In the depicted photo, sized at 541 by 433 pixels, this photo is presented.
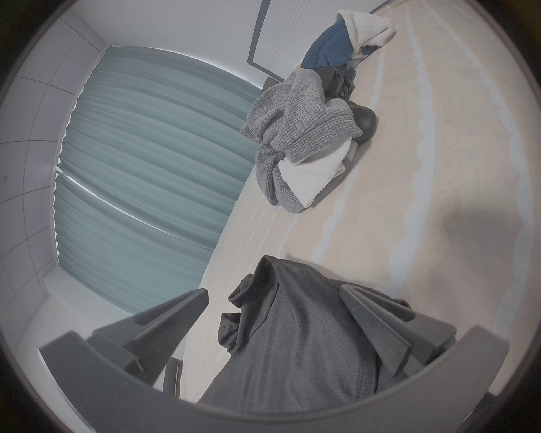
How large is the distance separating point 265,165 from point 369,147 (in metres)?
0.165

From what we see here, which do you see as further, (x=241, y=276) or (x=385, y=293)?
(x=241, y=276)

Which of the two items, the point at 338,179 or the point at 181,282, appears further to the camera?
the point at 181,282

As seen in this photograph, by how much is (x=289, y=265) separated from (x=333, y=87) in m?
0.305

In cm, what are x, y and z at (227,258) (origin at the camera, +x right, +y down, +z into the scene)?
(-16.2, 15.6, 52.8)

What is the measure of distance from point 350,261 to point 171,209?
154.6cm

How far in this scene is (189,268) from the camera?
149.1 centimetres

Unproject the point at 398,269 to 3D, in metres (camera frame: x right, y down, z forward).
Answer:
(0.082, 0.034, 0.072)

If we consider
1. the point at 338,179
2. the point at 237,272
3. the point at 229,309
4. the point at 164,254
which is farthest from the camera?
the point at 164,254

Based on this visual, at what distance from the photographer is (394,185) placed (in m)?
0.094

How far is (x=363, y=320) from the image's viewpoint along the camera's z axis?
2.44 inches

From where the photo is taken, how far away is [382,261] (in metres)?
0.084

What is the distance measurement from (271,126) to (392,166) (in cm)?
15.8

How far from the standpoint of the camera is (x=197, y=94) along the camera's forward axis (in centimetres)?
102.7

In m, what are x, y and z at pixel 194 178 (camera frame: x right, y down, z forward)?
(-0.709, -0.352, 1.246)

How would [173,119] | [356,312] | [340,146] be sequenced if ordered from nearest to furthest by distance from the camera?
[356,312], [340,146], [173,119]

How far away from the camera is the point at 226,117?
1.183 meters

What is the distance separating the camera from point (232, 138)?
4.101ft

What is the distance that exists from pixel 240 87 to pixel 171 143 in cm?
85.9

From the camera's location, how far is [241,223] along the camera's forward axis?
55.4 centimetres

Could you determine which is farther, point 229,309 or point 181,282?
point 181,282

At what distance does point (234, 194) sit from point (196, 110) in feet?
2.920

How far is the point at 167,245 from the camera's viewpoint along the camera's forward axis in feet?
4.397
